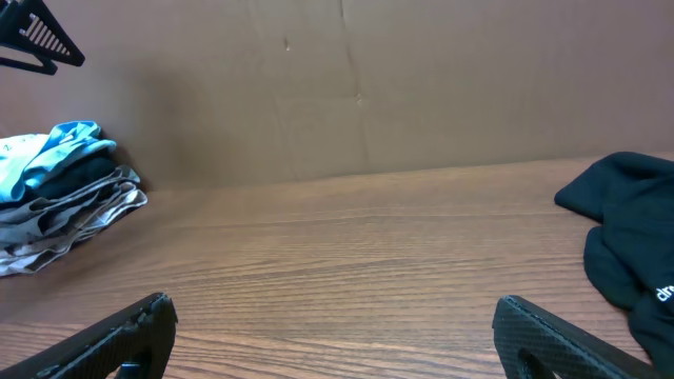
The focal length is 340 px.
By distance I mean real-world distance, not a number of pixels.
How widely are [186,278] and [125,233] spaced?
0.241 meters

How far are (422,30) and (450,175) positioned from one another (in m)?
0.235

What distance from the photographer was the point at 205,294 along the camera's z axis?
1.346 ft

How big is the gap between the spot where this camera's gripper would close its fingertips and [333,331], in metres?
0.253

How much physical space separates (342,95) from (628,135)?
1.491 ft

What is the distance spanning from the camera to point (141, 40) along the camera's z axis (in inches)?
23.75

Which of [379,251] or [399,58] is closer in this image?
[379,251]

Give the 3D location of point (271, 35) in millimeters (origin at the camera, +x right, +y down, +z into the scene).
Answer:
(-103, -251, 559)

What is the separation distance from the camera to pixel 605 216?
1.244ft

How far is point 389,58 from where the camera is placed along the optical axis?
545 mm

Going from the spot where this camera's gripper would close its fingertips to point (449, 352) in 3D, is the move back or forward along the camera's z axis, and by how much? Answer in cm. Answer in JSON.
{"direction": "forward", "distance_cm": 18.9}

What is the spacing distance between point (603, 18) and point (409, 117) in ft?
0.964

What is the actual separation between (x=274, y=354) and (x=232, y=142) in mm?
454

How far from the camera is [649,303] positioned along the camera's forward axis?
0.898 feet

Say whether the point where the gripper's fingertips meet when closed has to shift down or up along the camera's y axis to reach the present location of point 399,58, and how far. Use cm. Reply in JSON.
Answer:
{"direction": "up", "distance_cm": 24.1}

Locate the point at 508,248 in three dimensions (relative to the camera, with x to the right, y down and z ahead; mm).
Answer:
(197, 69, 384)

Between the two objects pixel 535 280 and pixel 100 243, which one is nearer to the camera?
pixel 535 280

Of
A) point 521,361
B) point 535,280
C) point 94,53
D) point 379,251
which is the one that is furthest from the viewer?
point 94,53

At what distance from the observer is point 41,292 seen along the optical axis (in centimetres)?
48.0

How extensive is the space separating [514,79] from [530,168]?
14.3cm

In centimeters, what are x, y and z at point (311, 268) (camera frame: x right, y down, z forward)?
(-2.8, 9.9, 41.7)

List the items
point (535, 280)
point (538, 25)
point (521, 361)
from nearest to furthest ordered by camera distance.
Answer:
1. point (521, 361)
2. point (535, 280)
3. point (538, 25)

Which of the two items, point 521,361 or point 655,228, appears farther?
point 655,228

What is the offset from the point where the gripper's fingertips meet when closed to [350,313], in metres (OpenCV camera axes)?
(0.016, 0.091, 0.248)

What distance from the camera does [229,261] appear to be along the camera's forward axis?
0.464 metres

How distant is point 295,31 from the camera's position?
0.550 meters

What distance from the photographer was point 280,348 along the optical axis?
0.318 m
